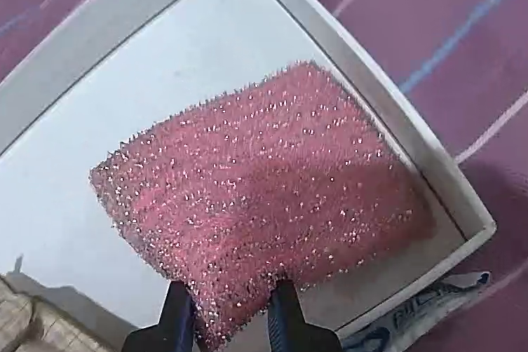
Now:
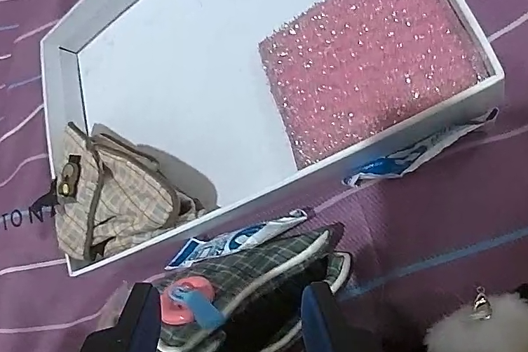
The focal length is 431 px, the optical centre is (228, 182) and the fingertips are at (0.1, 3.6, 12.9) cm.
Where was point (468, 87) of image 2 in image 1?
[429, 242]
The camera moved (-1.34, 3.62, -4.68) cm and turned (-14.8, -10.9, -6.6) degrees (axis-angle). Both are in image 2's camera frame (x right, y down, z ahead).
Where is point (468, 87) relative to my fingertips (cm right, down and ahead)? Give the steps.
In image 1: (429, 242)
Lens distortion: too large to triangulate
Depth: about 14.7 cm
Right of the camera: about 9.3 cm
Down from the camera: about -3.7 cm
Offset = (right, down, depth) - fingertips = (9.3, -3.7, 14.7) - (0.1, 3.6, 12.9) = (9.2, -7.3, 1.8) cm
Would closing now pinch that exact spot? no
